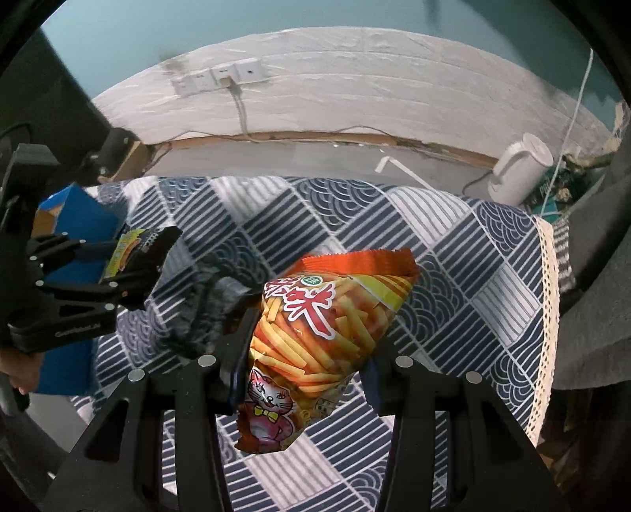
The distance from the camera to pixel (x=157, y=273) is 18 cm.
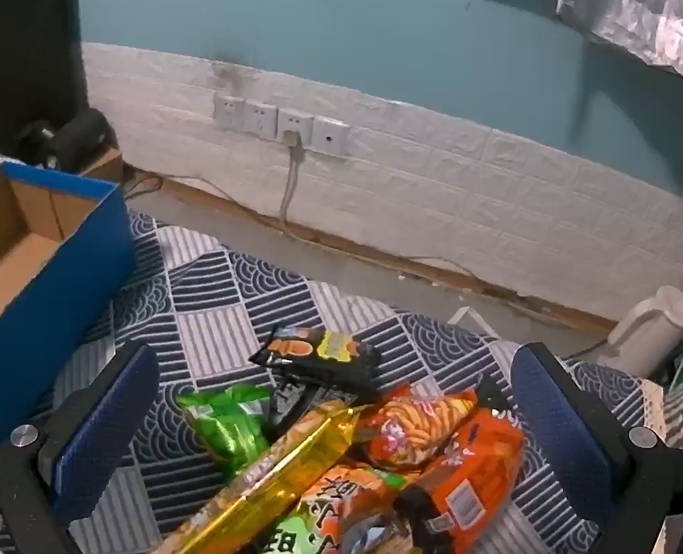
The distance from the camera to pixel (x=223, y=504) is 25 cm.
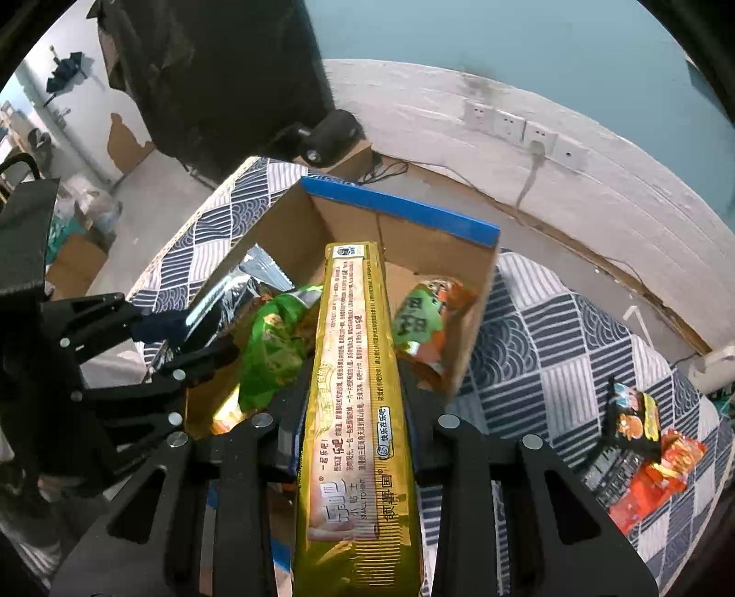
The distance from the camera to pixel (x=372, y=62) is 63 cm.
